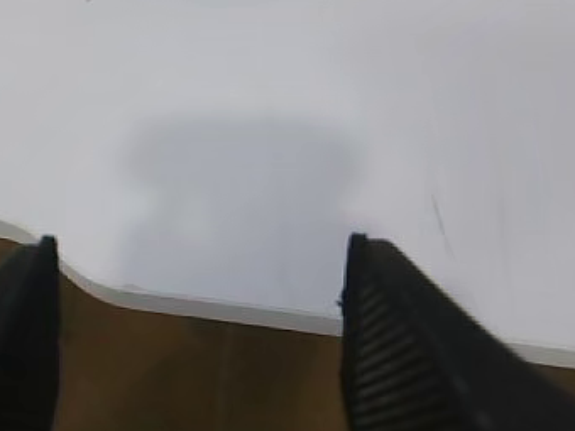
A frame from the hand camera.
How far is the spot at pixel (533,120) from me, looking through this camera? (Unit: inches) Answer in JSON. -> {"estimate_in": 15.3}
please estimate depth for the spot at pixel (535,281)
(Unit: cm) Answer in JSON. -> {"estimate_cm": 34.9}
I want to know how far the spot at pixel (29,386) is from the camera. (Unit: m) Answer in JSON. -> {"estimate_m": 0.104}
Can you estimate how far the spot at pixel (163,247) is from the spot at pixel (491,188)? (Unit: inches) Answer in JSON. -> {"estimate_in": 5.6}
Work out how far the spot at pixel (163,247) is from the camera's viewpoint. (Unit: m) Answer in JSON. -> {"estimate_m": 0.341}
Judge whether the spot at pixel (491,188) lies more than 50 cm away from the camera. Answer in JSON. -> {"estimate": false}
